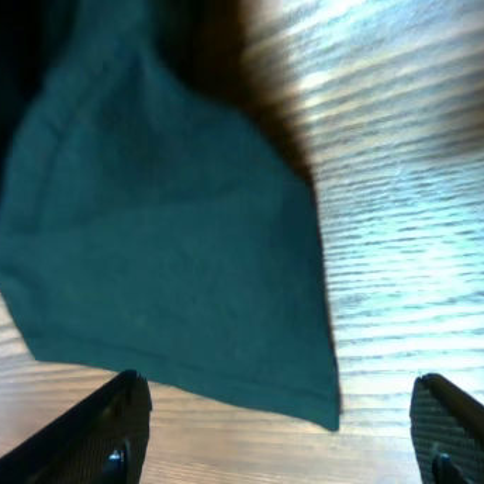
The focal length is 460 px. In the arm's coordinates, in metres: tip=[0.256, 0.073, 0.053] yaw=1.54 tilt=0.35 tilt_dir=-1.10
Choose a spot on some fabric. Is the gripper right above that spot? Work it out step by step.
Fabric: pixel (27, 137)
Going straight down, the gripper lands at: (340, 233)
Error right in the image ≈ -0.107 m
Error up in the image ≈ 0.022 m
Image right, in the arm's axes = (cos(yaw), sin(yaw)) = (cos(1.54), sin(1.54)) = (0.031, 1.000)
Image up, in the arm's axes = (-sin(yaw), cos(yaw)) = (-1.000, 0.031)
Move = error right × image right + error up × image up = -0.107 × (0.031, 1.000) + 0.022 × (-1.000, 0.031) = (-0.025, -0.106) m
Goal = tip + move = (0.256, 0.073) + (-0.025, -0.106) = (0.231, -0.033) m
Distance to move = √((-0.025)² + (-0.106)²) = 0.109 m
Lined up (within 0.02 m)? 0.109 ≥ 0.02, so no
